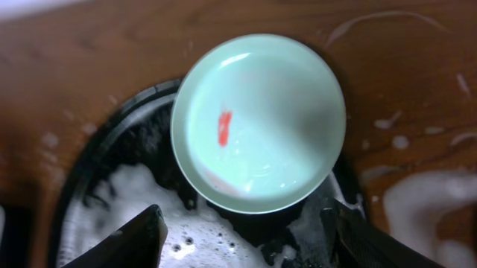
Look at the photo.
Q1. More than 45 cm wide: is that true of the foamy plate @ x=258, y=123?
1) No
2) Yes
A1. 1)

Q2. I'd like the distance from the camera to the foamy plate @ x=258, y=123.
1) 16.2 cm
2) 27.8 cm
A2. 2)

